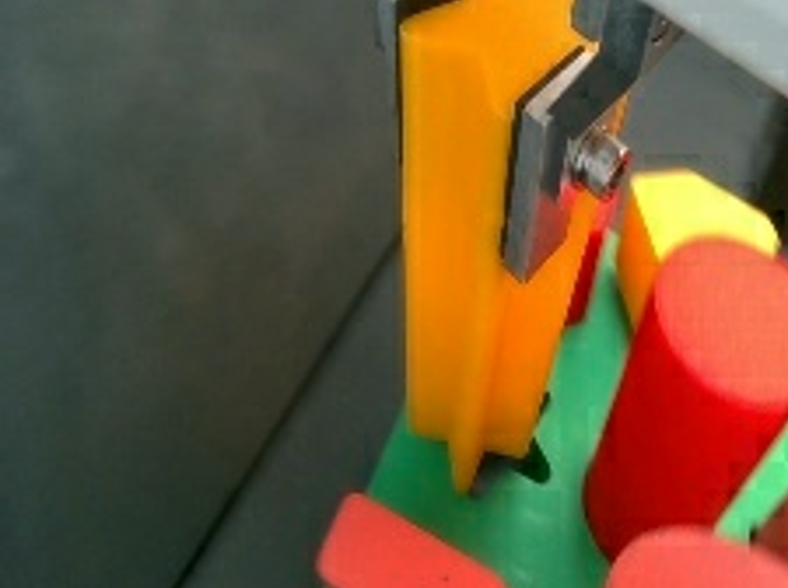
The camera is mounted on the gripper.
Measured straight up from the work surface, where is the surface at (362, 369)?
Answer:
0.0cm
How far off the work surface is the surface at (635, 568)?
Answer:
15.0cm
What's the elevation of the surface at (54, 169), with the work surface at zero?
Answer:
11.3cm
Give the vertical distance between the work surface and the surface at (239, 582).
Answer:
0.0cm
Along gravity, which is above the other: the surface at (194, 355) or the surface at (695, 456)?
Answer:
The surface at (695, 456)
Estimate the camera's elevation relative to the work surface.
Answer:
27.4cm
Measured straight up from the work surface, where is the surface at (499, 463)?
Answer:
4.8cm
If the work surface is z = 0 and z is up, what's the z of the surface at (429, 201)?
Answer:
17.2cm
